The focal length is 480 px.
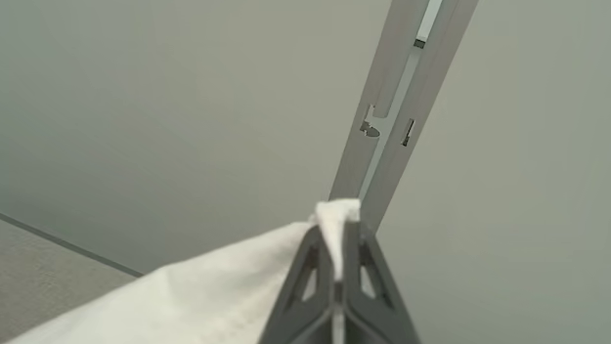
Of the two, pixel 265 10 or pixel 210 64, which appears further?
pixel 210 64

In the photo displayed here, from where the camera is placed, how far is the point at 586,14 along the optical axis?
1.223ft

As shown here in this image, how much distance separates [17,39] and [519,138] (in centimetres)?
55.1

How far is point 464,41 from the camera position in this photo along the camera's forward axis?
1.387 ft

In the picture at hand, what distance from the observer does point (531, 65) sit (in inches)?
15.92

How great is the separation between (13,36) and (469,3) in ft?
1.627

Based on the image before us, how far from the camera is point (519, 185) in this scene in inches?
17.65

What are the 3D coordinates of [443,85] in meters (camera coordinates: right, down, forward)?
(0.128, -0.080, 0.447)

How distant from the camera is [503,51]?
1.345ft

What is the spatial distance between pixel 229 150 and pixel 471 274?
29.8 cm

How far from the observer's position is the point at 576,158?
41.7 centimetres

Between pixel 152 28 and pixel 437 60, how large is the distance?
287 mm

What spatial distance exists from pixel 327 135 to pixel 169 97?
6.99 inches

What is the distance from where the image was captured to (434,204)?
0.491 metres

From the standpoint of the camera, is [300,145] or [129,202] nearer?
[300,145]

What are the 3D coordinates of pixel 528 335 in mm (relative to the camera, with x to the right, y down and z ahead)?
(250, 183, 521)

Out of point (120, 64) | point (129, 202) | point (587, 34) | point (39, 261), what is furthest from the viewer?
point (129, 202)

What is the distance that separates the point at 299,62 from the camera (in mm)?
479

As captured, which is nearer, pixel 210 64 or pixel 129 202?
pixel 210 64

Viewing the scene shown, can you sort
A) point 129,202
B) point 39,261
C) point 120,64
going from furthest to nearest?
point 129,202 > point 120,64 > point 39,261

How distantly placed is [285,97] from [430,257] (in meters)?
0.232

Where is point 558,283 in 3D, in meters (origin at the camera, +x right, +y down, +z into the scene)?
(0.260, 0.115, 0.479)

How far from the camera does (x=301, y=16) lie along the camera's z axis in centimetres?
45.6
